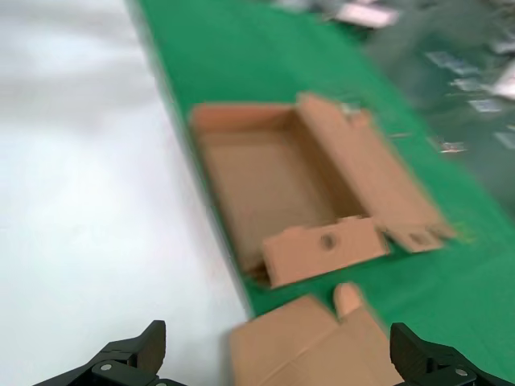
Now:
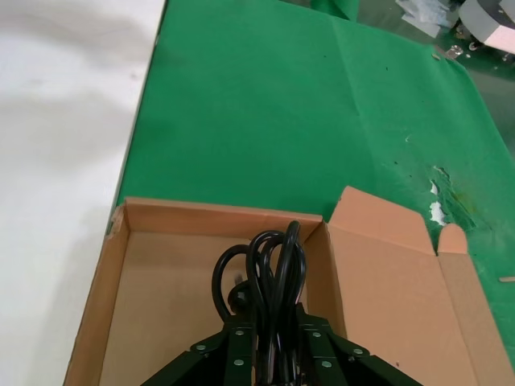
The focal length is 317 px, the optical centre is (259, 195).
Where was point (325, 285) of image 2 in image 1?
[304, 139]
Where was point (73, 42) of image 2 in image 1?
[81, 30]
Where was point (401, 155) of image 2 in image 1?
[315, 80]
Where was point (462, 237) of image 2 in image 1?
[362, 117]
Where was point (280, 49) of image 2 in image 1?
[218, 24]
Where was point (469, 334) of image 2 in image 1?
[380, 161]
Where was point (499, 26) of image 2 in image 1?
[346, 4]
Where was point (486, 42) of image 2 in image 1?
[336, 17]
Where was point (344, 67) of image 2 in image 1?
[262, 32]
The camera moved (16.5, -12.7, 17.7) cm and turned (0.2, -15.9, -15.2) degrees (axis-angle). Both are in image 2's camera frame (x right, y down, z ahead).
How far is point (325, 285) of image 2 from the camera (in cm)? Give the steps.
Match in image 1: (304, 139)
Lens distortion: small
Corrected for the turn = (304, 139) rotated by (-0.2, 15.9, 15.2) degrees = (414, 163)
Shift in y = 163 − 285 = -122 px
Pixels from centre = 163 − 195 = -32 px
Depth = (focal length × move down − pixels from centre × move ahead) / shift = (317 × (-12.7) − (-32) × 17.7) / (-122) = (-4025.9 − (-566.4)) / (-122) = -3459.5 / (-122) = 28.4 cm
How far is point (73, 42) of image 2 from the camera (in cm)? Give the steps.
Match in image 1: (81, 30)
Lens distortion: small
Corrected for the turn = (81, 30) rotated by (-0.2, 15.9, 15.2) degrees = (226, 19)
Shift in x = 226 − 73 = 153 px
Pixels from centre = 226 − 259 = -33 px
Depth = (focal length × move right − pixels from centre × move ahead) / shift = (317 × 16.5 − (-33) × 17.7) / 153 = (5230.5 − (-584.1)) / 153 = 5814.6 / 153 = 38.0 cm
